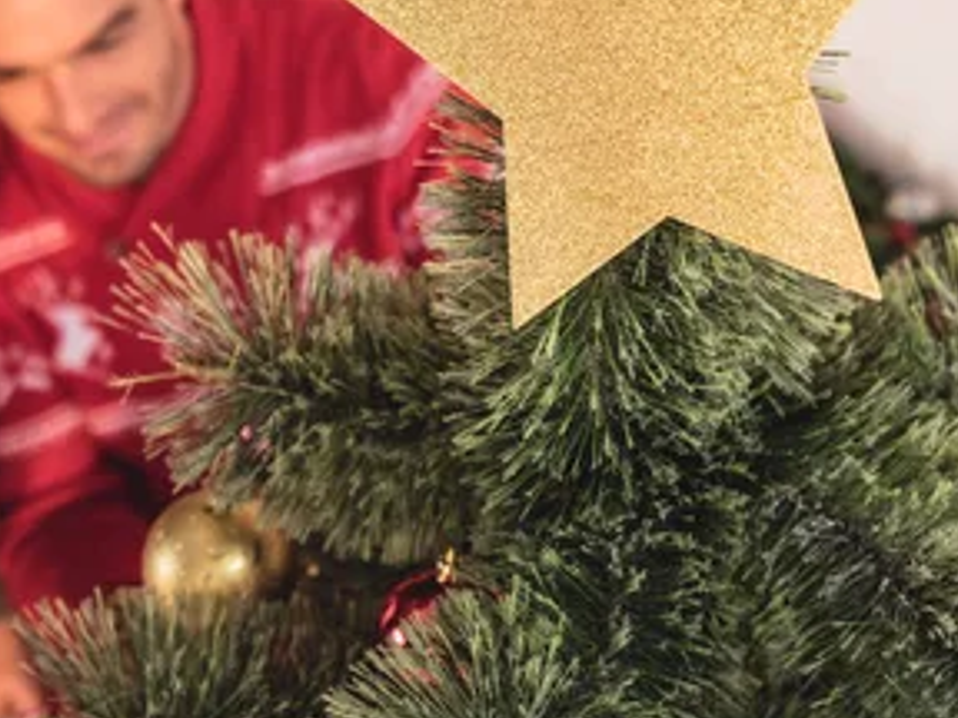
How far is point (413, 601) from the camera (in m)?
0.56
